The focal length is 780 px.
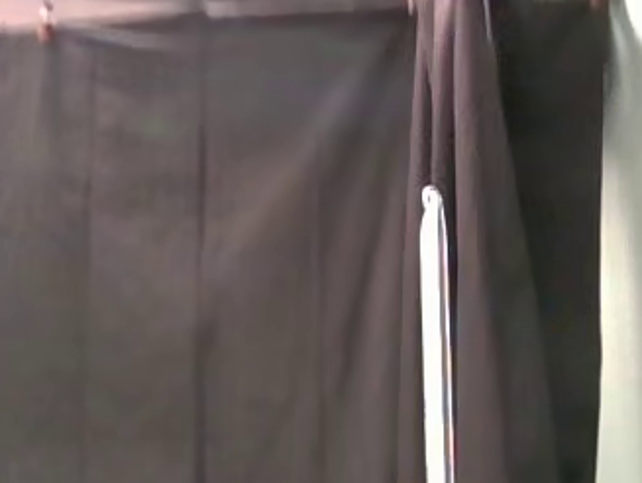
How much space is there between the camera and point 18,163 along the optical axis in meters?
1.37

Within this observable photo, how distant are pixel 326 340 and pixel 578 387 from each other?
0.39 metres

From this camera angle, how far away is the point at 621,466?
1.25 m

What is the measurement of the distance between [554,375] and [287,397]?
410 mm

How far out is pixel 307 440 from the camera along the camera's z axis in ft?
3.87

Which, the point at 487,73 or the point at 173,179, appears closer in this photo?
the point at 487,73

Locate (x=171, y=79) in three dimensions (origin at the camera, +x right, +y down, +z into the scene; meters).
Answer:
(-0.257, -0.283, 1.372)

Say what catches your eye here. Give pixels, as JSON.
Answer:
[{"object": "thermometer", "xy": [432, 377]}]

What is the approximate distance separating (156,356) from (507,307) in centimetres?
57.3

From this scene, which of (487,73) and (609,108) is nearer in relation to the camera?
(487,73)

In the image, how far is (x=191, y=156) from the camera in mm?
1328

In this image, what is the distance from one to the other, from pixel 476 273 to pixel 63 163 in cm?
76.0

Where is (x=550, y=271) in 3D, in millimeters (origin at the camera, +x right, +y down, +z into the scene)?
(364, 48, 1200)

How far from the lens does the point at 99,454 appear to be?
120.8 centimetres

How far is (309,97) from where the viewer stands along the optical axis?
1.34m

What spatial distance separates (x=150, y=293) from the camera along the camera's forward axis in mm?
1269

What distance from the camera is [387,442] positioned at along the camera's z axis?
1113mm

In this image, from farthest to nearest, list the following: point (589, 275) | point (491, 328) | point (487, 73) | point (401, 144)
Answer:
1. point (401, 144)
2. point (589, 275)
3. point (487, 73)
4. point (491, 328)
